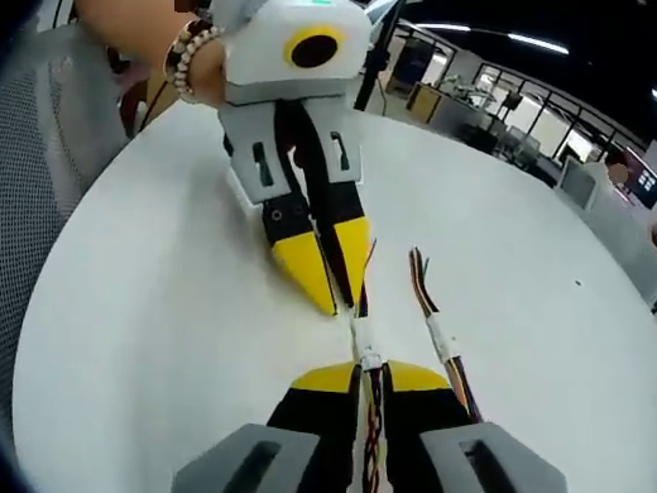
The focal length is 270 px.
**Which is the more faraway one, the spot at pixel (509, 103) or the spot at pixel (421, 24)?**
Seen from the camera, of the spot at pixel (509, 103) and the spot at pixel (421, 24) the further one is the spot at pixel (421, 24).

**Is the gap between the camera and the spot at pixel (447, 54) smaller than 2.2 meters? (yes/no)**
no

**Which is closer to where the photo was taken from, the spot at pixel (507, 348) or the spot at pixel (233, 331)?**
Of the spot at pixel (507, 348) and the spot at pixel (233, 331), the lower depth value goes to the spot at pixel (233, 331).

